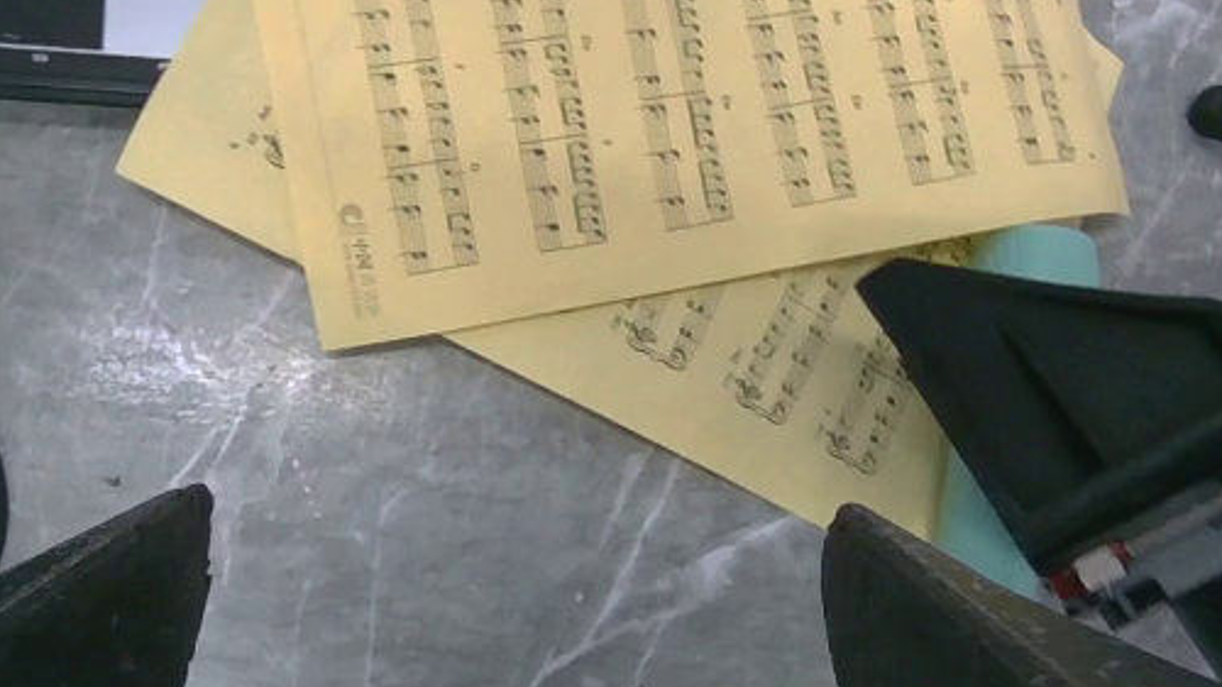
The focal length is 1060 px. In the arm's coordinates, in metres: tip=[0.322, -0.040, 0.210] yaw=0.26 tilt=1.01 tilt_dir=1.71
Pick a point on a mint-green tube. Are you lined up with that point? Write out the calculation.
Mint-green tube: at (1037, 250)
Where the gripper would land if lowered vertically: (422, 510)
Offset right in the picture ≈ 0.194 m
Offset up in the picture ≈ 0.086 m
Picture right, in the arm's axes = (cos(yaw), sin(yaw)) = (cos(0.26), sin(0.26)) = (0.966, 0.257)
Picture up, in the arm's axes = (-sin(yaw), cos(yaw)) = (-0.257, 0.966)
Move = offset right · picture right + offset up · picture up = 0.194 · (0.966, 0.257) + 0.086 · (-0.257, 0.966) = (0.165, 0.133) m
Goal = tip + move = (0.322, -0.040) + (0.165, 0.133) = (0.487, 0.093) m
Length of the move = √(0.165² + 0.133²) = 0.212 m
Lined up (within 0.02 m)? 0.212 ≥ 0.02, so no
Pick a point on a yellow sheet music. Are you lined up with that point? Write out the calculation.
Yellow sheet music: at (678, 40)
Where the gripper would land if lowered vertically: (422, 510)
Offset right in the picture ≈ 0.077 m
Offset up in the picture ≈ 0.152 m
Picture right, in the arm's axes = (cos(yaw), sin(yaw)) = (cos(0.26), sin(0.26)) = (0.966, 0.257)
Picture up, in the arm's axes = (-sin(yaw), cos(yaw)) = (-0.257, 0.966)
Move = offset right · picture right + offset up · picture up = 0.077 · (0.966, 0.257) + 0.152 · (-0.257, 0.966) = (0.035, 0.167) m
Goal = tip + move = (0.322, -0.040) + (0.035, 0.167) = (0.357, 0.127) m
Length of the move = √(0.035² + 0.167²) = 0.171 m
Lined up (within 0.02 m)? 0.171 ≥ 0.02, so no
